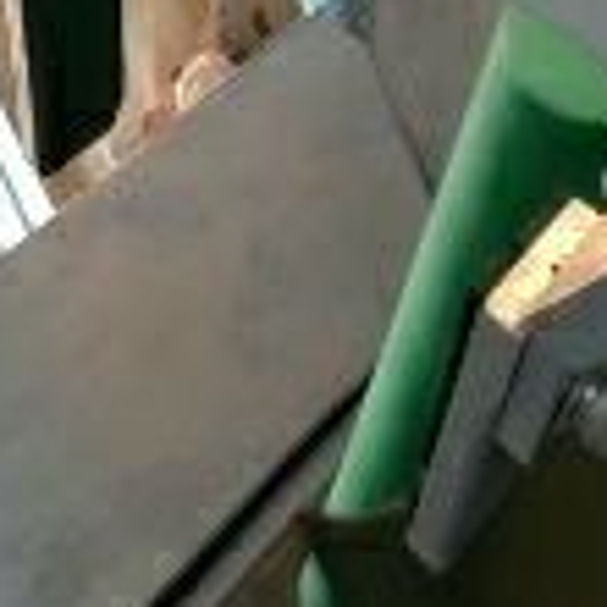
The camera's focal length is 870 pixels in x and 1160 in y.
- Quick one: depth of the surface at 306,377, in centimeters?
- About 46.3cm.
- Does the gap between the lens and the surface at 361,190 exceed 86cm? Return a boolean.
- False
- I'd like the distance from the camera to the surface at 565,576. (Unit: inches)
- About 7.7in.
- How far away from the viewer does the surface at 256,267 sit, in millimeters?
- About 508mm.
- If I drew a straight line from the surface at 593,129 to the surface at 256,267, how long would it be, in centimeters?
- About 36.9cm.
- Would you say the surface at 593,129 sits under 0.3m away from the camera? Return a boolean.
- True
